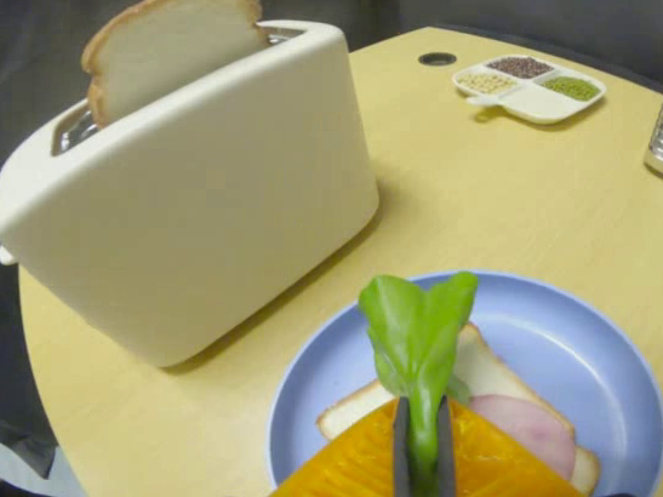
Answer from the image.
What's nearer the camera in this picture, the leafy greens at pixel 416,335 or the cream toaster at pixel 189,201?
leafy greens
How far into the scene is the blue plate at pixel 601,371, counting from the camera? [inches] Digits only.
6.8
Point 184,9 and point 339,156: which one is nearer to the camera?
point 184,9
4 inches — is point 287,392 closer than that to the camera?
no
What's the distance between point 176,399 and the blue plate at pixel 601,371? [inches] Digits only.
10.9
